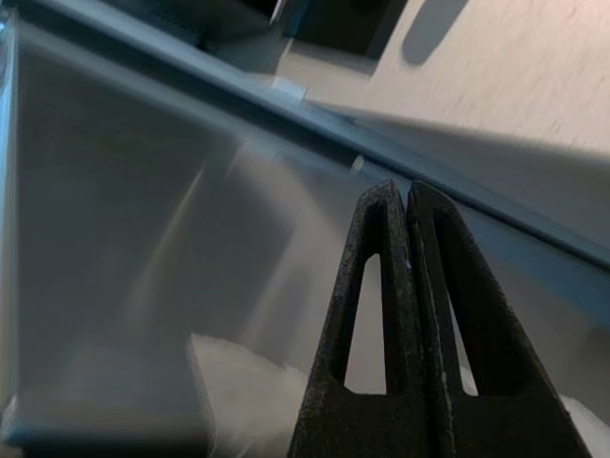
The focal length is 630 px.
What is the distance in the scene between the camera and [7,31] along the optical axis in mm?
570

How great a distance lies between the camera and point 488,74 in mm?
524

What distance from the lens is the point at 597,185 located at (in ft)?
3.59

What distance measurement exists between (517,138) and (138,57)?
0.40 meters

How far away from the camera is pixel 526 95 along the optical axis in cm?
48.1

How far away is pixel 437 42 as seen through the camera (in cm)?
60.1

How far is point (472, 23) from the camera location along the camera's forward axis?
0.56m

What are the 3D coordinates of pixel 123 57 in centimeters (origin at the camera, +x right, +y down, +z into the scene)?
(-18.4, -17.4, 66.1)

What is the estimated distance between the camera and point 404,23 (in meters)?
0.66

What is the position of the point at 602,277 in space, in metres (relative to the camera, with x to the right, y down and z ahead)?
(0.531, 0.087, 1.106)

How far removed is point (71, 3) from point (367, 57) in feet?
1.00

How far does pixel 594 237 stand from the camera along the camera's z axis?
112.8 centimetres

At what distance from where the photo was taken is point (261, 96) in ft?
2.39

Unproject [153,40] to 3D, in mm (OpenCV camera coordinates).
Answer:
(-157, -196, 676)
